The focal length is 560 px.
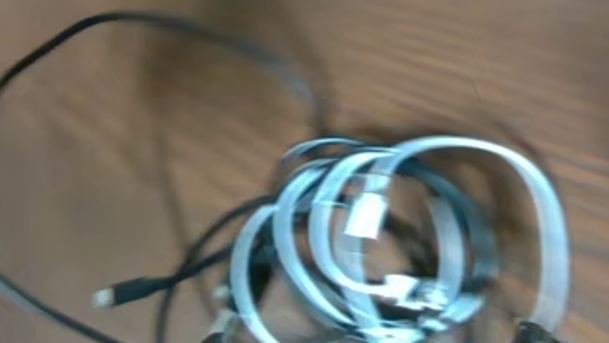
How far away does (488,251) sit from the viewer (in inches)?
8.72

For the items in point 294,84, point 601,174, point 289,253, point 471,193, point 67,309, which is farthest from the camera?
point 67,309

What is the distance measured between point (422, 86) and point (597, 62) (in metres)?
0.075

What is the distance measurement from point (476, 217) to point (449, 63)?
0.237ft

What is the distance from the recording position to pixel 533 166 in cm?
22.0

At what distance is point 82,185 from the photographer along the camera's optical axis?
0.349 m

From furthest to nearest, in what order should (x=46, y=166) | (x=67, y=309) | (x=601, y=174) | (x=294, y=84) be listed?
(x=46, y=166) > (x=67, y=309) > (x=294, y=84) > (x=601, y=174)

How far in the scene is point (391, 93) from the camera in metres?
0.260

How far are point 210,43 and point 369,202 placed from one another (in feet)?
0.508

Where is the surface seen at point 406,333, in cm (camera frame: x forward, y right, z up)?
(22.4, 4.2, -6.7)

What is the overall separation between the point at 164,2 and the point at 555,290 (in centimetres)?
27.7

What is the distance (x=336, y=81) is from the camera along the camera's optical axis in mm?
276

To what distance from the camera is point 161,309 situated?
0.298 meters

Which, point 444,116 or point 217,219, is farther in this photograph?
point 217,219

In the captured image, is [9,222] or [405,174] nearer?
[405,174]

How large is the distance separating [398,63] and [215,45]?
0.373ft

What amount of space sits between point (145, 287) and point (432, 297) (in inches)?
6.34

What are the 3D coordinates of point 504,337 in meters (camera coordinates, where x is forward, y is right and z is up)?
(0.211, 0.079, -0.066)

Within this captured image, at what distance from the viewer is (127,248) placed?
1.050ft

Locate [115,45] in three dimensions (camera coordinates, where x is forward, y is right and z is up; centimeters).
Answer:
(36.4, -11.8, 7.9)

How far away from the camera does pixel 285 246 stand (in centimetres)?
25.2

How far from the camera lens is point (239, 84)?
306 mm

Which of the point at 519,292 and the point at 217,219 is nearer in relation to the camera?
the point at 519,292
